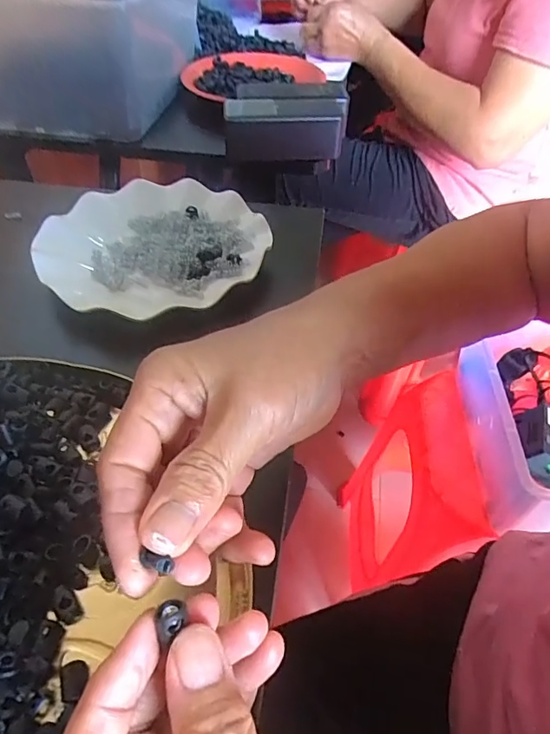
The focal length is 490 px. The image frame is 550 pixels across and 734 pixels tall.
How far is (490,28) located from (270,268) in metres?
0.547

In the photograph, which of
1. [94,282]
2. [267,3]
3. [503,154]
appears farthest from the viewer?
[267,3]

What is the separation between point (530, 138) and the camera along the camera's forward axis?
682 millimetres

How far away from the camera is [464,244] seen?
1.054 ft

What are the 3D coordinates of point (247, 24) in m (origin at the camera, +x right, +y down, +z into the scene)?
(-0.051, -0.640, 0.916)

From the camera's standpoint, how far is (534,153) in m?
0.736

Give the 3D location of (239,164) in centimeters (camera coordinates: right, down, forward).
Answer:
(-4.1, -23.5, 56.8)

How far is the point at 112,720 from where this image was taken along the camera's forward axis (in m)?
0.143

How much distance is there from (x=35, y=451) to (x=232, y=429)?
0.532 feet

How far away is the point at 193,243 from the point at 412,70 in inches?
19.51

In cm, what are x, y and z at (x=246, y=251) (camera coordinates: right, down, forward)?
(-2.3, -9.5, 40.3)

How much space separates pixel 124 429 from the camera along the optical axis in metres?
0.188

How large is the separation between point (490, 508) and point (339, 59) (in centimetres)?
69.6

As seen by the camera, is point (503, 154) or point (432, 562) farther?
point (503, 154)

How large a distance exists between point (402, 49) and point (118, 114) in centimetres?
41.5

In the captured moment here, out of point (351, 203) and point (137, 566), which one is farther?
point (351, 203)

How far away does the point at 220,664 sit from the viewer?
0.508ft

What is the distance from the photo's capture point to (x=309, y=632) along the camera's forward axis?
0.411 meters

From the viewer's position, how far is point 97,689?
14.4 centimetres

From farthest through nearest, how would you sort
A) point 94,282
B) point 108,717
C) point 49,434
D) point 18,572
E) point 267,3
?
point 267,3, point 94,282, point 49,434, point 18,572, point 108,717

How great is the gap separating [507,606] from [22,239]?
50.1 centimetres

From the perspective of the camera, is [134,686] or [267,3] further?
[267,3]

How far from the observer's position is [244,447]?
0.603ft
